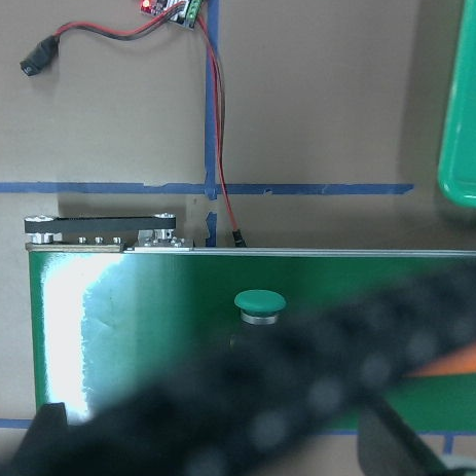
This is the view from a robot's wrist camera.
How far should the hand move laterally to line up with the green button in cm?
Right 5.2 cm
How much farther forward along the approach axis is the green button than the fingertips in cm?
About 21.0 cm
